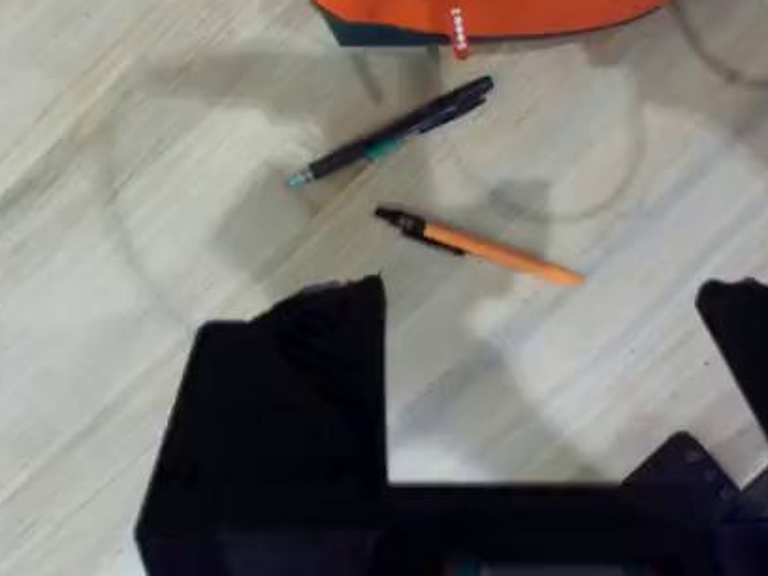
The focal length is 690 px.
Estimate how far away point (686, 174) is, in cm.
46.3
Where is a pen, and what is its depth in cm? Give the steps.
Position in the image: (424, 230)
Edge pixels: (374, 214), (579, 284)
Size in pixels = sqrt((579 - 374)^2 + (284 - 214)^2) = 217 px
Actual size: about 14.5 cm
Depth = focal length * actual size / size in pixels = 690 * 14.5 / 217 = 46.1 cm
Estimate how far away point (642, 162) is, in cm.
45.8
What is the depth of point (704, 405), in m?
0.488
